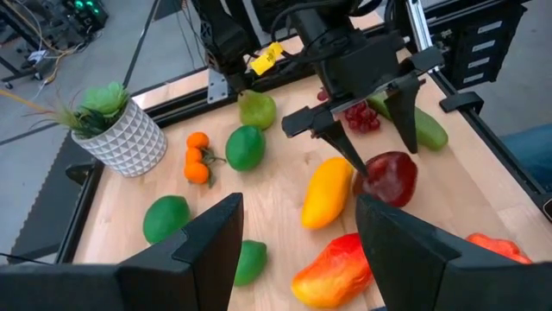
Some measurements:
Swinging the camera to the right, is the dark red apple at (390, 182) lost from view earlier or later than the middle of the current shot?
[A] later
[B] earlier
[A]
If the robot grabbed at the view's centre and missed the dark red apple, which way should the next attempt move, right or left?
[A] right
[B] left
[A]
